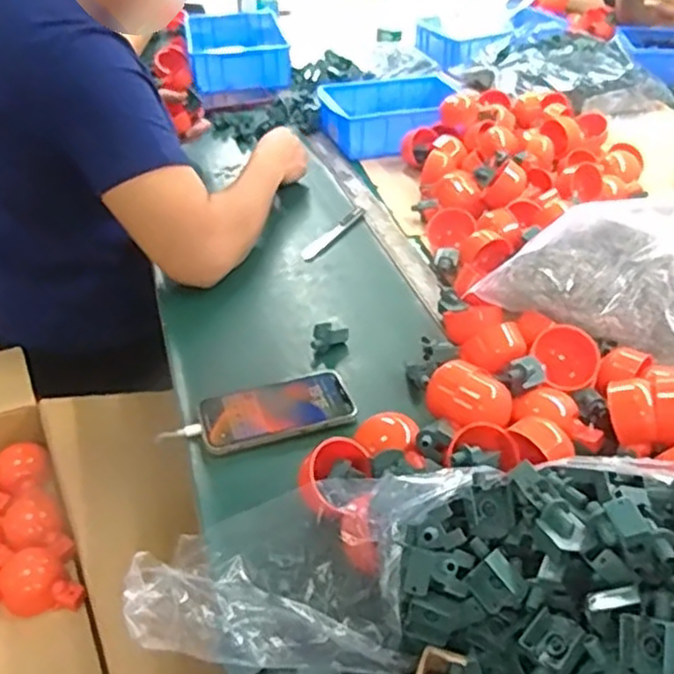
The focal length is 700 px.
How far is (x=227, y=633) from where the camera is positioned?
0.489m

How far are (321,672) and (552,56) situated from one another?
122.3 centimetres

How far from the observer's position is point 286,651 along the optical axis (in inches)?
18.90

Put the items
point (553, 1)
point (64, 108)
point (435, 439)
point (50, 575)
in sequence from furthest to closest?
1. point (553, 1)
2. point (64, 108)
3. point (50, 575)
4. point (435, 439)

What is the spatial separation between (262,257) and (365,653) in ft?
1.935

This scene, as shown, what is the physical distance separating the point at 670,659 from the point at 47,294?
823 millimetres

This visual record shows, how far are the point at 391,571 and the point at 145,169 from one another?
55.6 centimetres

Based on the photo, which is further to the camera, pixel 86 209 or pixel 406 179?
pixel 406 179

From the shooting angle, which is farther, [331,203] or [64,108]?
[331,203]

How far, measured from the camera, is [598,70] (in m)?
1.301

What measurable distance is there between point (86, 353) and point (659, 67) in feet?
4.113

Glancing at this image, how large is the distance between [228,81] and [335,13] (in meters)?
0.850

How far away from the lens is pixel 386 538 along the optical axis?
484 mm

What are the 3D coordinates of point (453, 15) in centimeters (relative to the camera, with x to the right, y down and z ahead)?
(26.2, -72.4, 157.7)

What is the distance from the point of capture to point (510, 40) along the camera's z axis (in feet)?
4.604

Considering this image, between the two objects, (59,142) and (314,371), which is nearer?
(314,371)

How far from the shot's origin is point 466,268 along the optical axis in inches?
32.66

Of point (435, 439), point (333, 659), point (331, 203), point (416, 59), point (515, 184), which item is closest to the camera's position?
point (333, 659)

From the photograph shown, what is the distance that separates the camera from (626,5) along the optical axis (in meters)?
1.641

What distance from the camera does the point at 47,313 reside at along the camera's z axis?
948 millimetres

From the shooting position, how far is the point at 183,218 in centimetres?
80.1

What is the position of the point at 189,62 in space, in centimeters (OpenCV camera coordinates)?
(-28.6, -53.1, 135.3)

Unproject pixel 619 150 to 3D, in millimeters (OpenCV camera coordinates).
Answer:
(417, -275, 1039)
